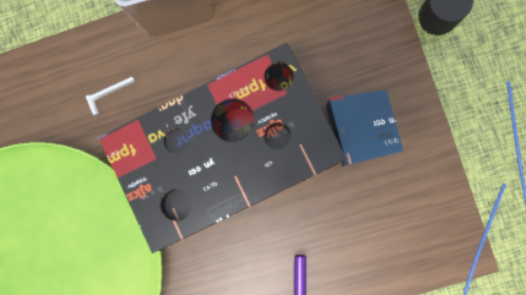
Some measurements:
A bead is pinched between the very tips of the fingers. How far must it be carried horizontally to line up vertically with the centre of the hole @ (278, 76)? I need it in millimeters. About 126 millimetres
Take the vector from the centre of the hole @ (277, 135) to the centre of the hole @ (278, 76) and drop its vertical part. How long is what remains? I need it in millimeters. About 45 millimetres
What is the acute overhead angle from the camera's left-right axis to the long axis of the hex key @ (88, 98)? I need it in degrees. About 23 degrees
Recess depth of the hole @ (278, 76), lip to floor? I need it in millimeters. About 39 millimetres
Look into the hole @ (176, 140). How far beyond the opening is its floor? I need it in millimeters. About 5 millimetres
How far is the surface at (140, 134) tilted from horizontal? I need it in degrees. About 0 degrees
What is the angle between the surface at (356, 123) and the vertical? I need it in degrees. About 60 degrees
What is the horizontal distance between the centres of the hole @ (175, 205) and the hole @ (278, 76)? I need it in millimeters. About 124 millimetres
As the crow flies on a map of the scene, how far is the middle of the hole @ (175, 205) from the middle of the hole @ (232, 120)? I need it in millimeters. About 77 millimetres
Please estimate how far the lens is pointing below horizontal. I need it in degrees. About 83 degrees
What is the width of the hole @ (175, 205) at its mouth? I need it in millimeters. About 24 millimetres
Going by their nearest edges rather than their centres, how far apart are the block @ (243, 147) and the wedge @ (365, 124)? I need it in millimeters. About 5 millimetres
